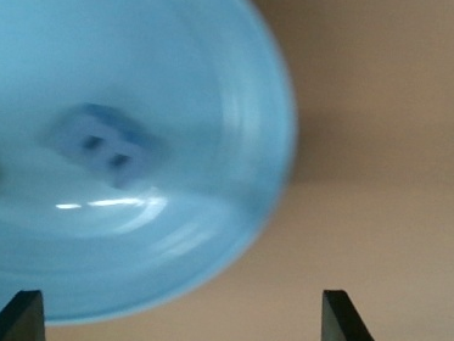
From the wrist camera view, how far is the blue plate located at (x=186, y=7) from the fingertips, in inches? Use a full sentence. The blue plate located at (x=186, y=7) is located 4.0 inches from the end effector's fingertips.
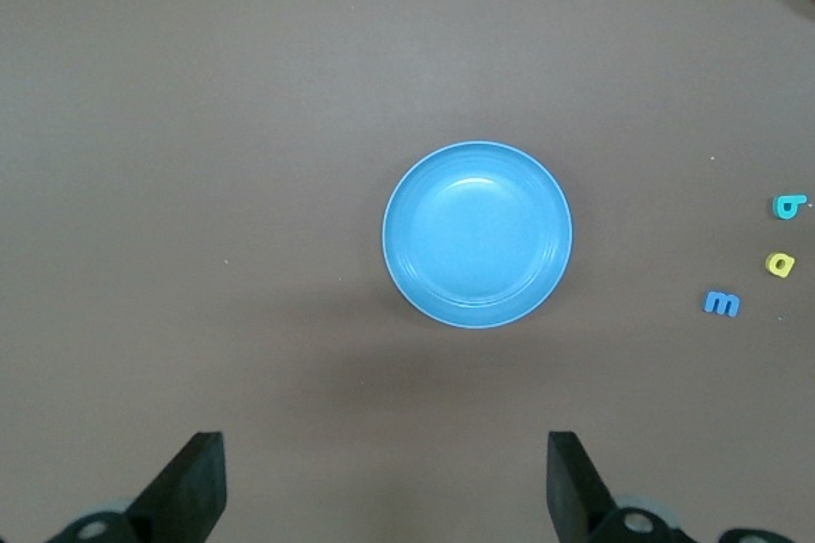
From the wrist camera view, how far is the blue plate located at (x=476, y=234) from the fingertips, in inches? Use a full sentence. The blue plate located at (x=476, y=234) is located 17.1 inches from the end effector's fingertips.
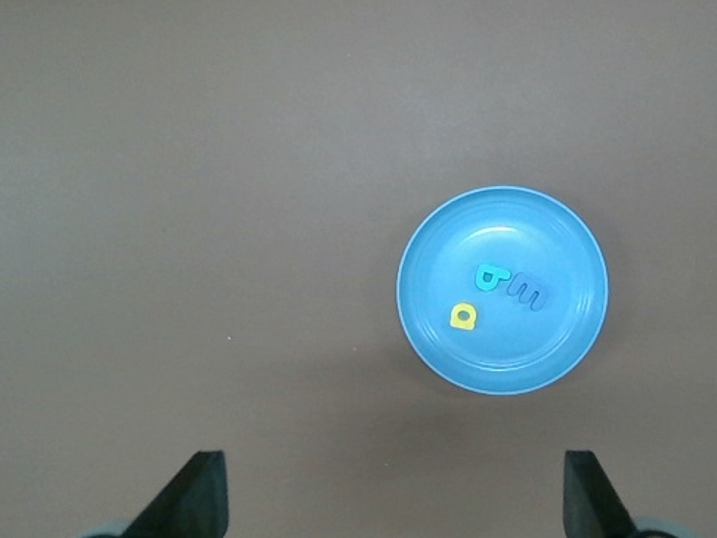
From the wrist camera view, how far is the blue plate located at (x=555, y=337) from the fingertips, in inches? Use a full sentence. The blue plate located at (x=555, y=337) is located 16.0 inches from the end effector's fingertips.
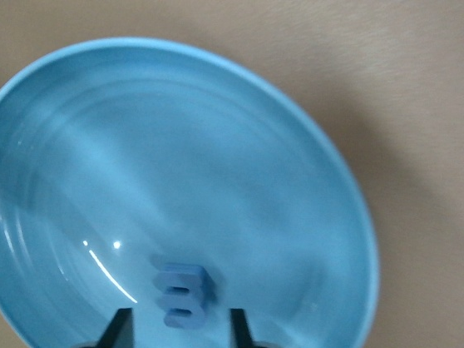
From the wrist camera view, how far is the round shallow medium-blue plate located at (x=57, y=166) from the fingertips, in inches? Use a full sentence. The round shallow medium-blue plate located at (x=57, y=166) is located 4.0 inches from the end effector's fingertips.
